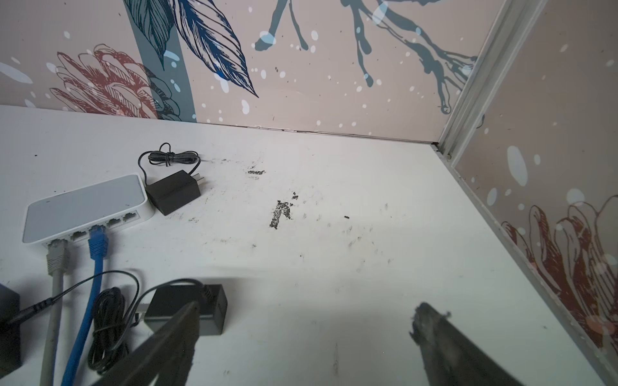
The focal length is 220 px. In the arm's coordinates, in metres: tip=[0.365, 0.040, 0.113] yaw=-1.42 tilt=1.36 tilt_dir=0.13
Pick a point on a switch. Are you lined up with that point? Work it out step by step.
Switch: pixel (84, 203)
Going straight down, the gripper lands at: (291, 380)
Gap right in the picture ≈ -0.237 m
Gap up in the picture ≈ 0.138 m
Picture right, in the arm's axes = (cos(yaw), sin(yaw)) = (cos(-1.42), sin(-1.42)) = (0.150, -0.989)
Picture up, in the arm's axes = (-sin(yaw), cos(yaw)) = (0.989, 0.150)
Move = gap right × picture right + gap up × picture up = -0.237 × (0.150, -0.989) + 0.138 × (0.989, 0.150) = (0.101, 0.255) m
New position = tip + move = (0.365, 0.040) + (0.101, 0.255) = (0.466, 0.295) m
Length of the move = √(0.101² + 0.255²) = 0.274 m
Lined up (within 0.02 m)? 0.274 ≥ 0.02, so no
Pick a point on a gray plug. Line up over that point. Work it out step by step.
Gray plug: pixel (57, 256)
Going straight down, the gripper lands at: (291, 380)
Gap right in the picture ≈ -0.223 m
Gap up in the picture ≈ 0.082 m
Picture right, in the arm's axes = (cos(yaw), sin(yaw)) = (cos(-1.42), sin(-1.42)) = (0.150, -0.989)
Picture up, in the arm's axes = (-sin(yaw), cos(yaw)) = (0.989, 0.150)
Move = gap right × picture right + gap up × picture up = -0.223 × (0.150, -0.989) + 0.082 × (0.989, 0.150) = (0.048, 0.233) m
New position = tip + move = (0.365, 0.040) + (0.048, 0.233) = (0.413, 0.273) m
Length of the move = √(0.048² + 0.233²) = 0.238 m
Lined up to begin with (within 0.02 m)? 0.238 ≥ 0.02, so no
